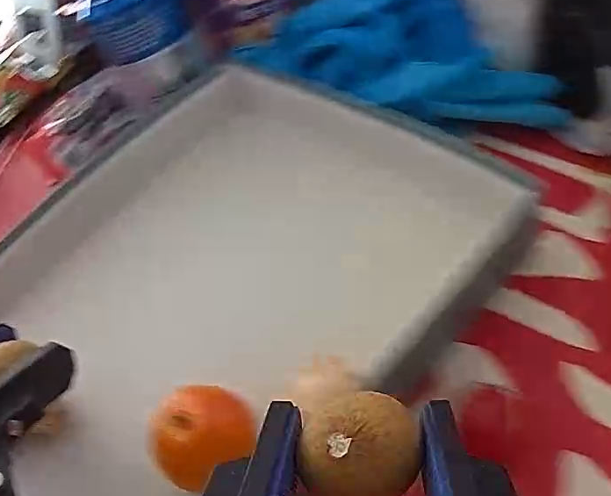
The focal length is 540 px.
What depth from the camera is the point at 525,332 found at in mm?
162

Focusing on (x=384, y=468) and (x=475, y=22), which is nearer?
(x=384, y=468)

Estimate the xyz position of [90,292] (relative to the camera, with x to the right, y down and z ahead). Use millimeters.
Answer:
(-96, 19, 228)

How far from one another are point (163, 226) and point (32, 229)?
0.066 metres

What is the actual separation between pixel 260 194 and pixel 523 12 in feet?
0.458

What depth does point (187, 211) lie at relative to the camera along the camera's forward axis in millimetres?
245

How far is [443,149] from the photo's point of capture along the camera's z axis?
7.43 inches

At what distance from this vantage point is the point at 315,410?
0.113 metres

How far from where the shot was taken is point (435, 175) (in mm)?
202

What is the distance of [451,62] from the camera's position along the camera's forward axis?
22.3 cm

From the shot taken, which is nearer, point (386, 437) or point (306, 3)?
point (386, 437)

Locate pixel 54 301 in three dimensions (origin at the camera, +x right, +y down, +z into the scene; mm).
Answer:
(-117, 23, 232)

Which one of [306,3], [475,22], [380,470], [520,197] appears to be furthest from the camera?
[306,3]

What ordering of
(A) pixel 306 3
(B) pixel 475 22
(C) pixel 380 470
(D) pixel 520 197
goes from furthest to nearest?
(A) pixel 306 3 > (B) pixel 475 22 > (D) pixel 520 197 > (C) pixel 380 470

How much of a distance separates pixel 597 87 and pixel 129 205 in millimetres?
223

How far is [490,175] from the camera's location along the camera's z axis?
17.5 centimetres

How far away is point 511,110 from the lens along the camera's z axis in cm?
21.0

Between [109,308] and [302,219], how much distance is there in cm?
9.0

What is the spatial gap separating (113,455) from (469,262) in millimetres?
135

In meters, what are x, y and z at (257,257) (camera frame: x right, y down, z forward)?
(-0.019, 0.004, 0.213)

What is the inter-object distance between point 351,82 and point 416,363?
149 mm

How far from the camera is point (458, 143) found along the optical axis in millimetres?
183

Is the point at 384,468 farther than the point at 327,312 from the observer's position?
No
